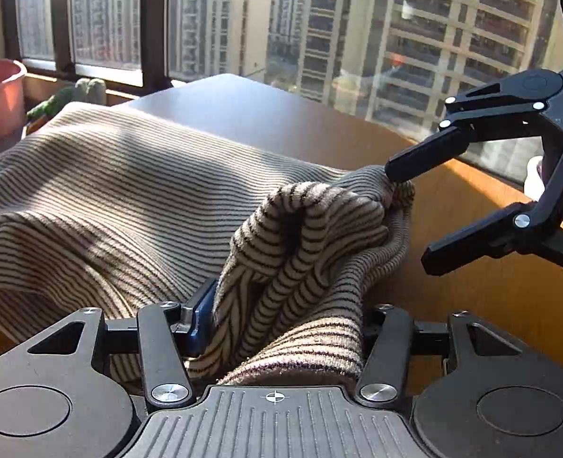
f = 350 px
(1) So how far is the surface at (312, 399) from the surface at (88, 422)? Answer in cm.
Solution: 4.3
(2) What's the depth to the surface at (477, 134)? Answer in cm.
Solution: 19.0
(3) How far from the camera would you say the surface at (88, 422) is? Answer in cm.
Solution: 5.0
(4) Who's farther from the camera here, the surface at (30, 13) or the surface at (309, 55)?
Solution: surface at (30, 13)
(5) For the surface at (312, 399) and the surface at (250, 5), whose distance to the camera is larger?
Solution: surface at (250, 5)
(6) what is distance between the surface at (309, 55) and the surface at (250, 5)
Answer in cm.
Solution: 25.9
